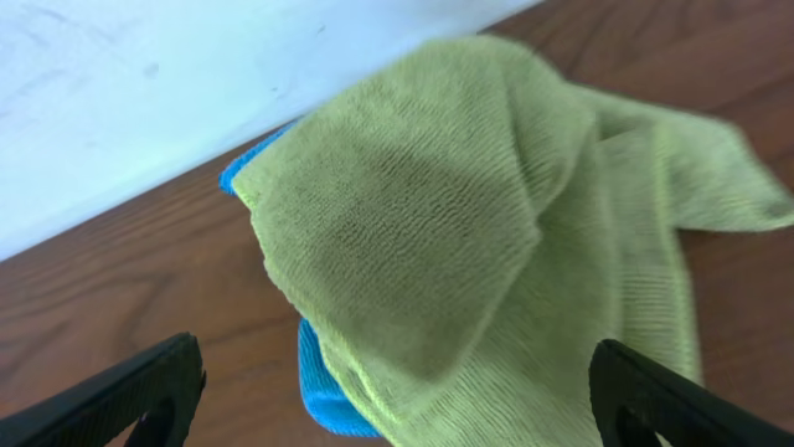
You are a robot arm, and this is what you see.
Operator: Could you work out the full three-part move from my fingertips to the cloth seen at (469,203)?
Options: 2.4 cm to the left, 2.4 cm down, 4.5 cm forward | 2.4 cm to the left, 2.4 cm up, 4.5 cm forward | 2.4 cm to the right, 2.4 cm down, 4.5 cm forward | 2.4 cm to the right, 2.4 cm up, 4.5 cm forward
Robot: 2.4 cm to the right, 2.4 cm up, 4.5 cm forward
